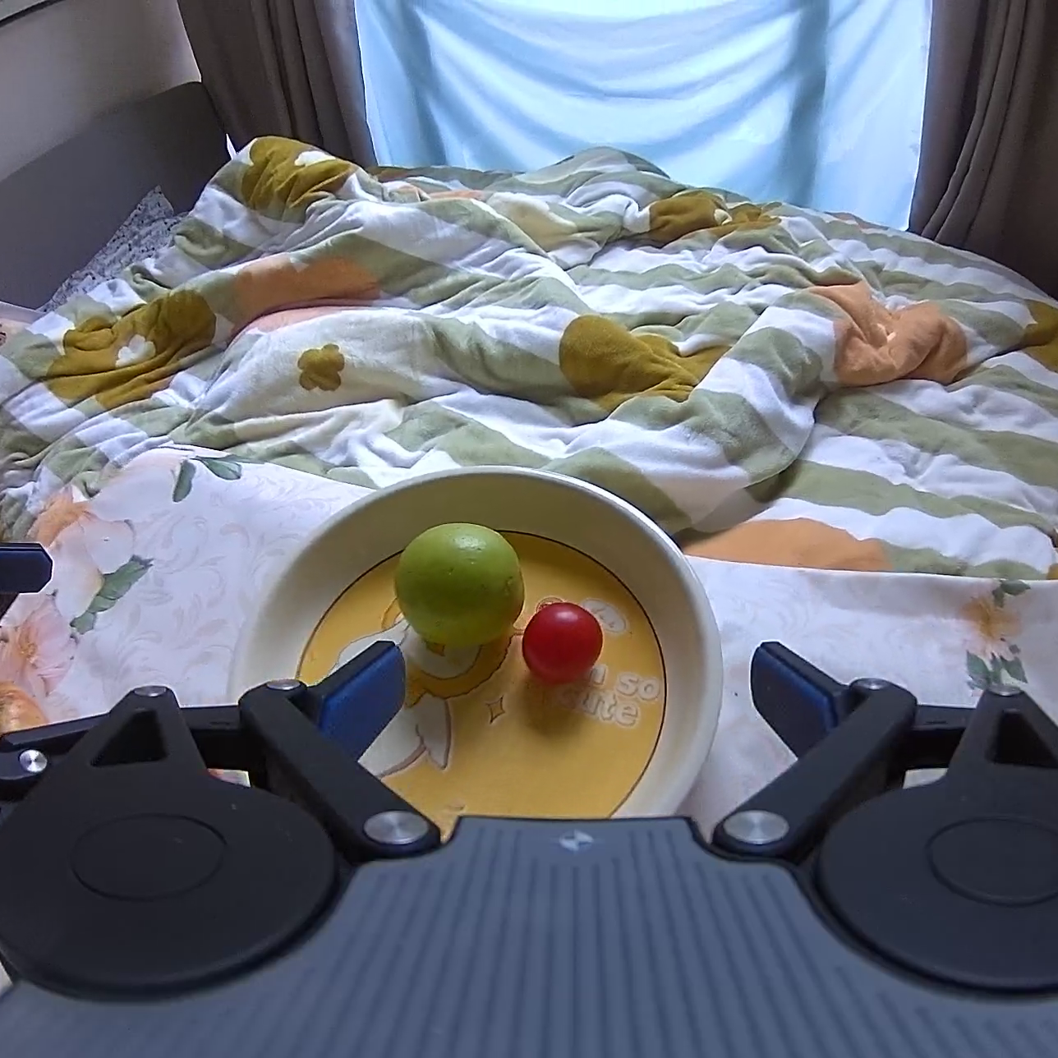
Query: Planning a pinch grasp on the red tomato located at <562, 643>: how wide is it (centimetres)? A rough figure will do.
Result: 3 cm
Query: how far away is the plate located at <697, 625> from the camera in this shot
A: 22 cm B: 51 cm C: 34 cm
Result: A
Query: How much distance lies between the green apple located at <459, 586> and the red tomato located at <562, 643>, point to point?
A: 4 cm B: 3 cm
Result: A
